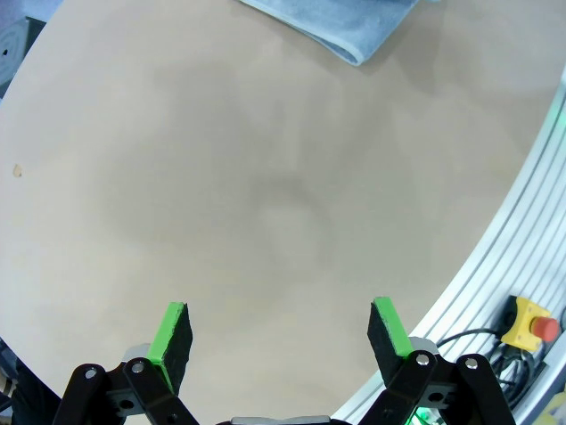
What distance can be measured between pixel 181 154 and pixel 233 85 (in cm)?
8.6

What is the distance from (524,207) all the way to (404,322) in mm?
324

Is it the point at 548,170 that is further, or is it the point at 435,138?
the point at 548,170

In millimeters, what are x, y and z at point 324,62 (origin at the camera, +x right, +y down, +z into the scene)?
(42, -149, 296)

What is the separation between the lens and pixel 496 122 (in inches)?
11.66

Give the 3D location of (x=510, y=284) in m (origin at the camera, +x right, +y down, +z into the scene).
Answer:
(0.386, 0.121, 0.444)

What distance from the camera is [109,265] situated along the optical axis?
0.317 m

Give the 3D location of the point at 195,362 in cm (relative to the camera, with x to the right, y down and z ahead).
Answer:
(-9.7, 16.6, 32.3)

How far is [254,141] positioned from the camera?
0.997 feet

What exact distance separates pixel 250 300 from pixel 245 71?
22.9cm

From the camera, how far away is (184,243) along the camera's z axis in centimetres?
31.3

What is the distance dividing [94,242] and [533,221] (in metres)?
0.647

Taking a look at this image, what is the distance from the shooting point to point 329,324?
31.6cm

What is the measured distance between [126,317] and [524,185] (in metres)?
0.610

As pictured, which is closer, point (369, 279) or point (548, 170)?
point (369, 279)

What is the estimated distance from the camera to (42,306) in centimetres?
32.4

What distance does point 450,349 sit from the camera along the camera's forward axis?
1.491 feet

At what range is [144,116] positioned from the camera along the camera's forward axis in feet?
0.997

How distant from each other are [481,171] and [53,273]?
1.668 feet

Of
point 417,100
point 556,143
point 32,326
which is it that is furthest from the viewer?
point 556,143

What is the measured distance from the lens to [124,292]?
319 mm

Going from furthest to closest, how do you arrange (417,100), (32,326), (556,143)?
(556,143)
(32,326)
(417,100)
